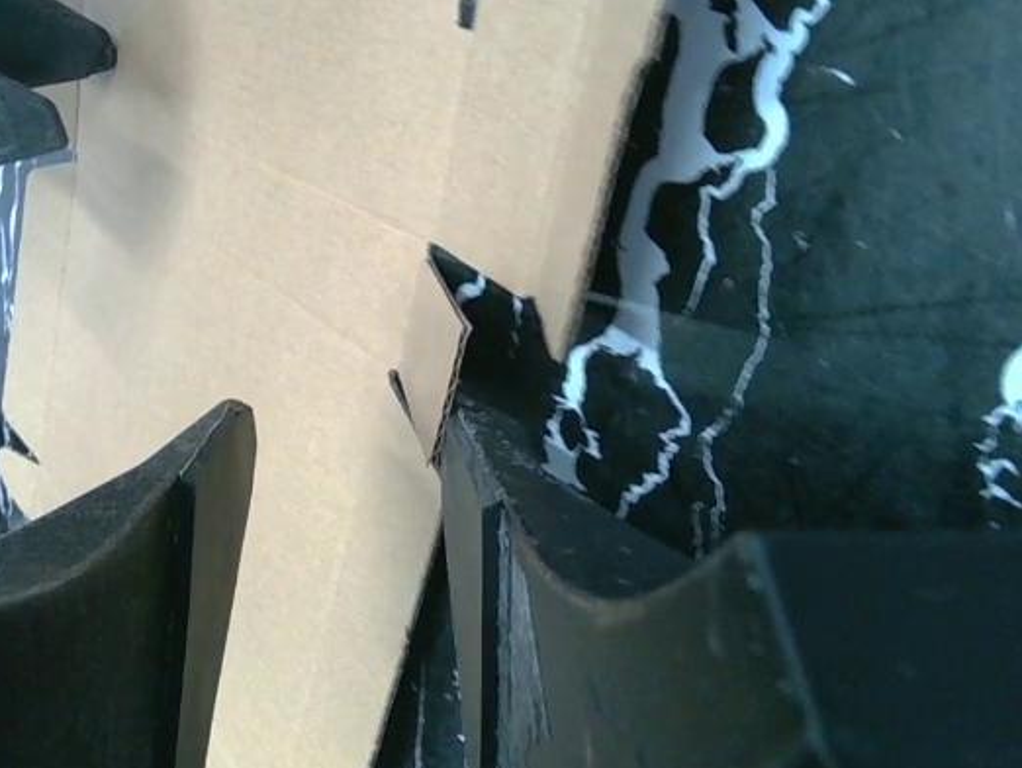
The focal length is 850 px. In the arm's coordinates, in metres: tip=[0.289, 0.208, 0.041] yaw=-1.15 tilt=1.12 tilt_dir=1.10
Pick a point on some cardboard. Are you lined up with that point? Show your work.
Cardboard: at (318, 134)
Going straight down, the gripper lands at: (454, 402)
Offset right in the image ≈ -0.044 m
Offset up in the image ≈ 0.056 m
Image right, in the arm's axes = (cos(yaw), sin(yaw)) = (cos(-1.15), sin(-1.15)) = (0.408, -0.913)
Image up, in the arm's axes = (-sin(yaw), cos(yaw)) = (0.913, 0.408)
Move = offset right × image right + offset up × image up = -0.044 × (0.408, -0.913) + 0.056 × (0.913, 0.408) = (0.033, 0.063) m
Target = tip + move = (0.289, 0.208) + (0.033, 0.063) = (0.322, 0.271) m
Length of the move = √(0.033² + 0.063²) = 0.071 m
Lined up (within 0.02 m)? 0.071 ≥ 0.02, so no
